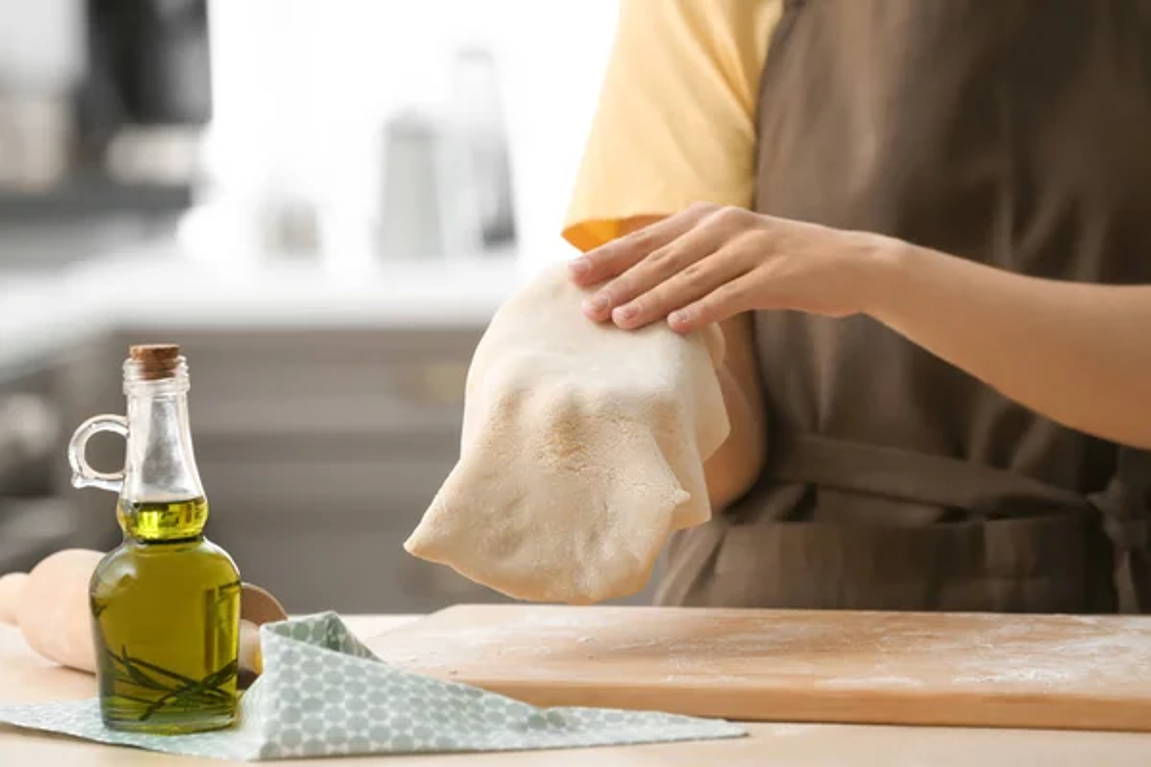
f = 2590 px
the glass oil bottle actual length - 0.19 m.
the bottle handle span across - 0.03 m.
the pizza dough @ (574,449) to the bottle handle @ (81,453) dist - 0.25 m.
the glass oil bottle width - 0.07 m.
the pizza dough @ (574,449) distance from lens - 1.36 m.
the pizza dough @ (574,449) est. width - 0.16 m.
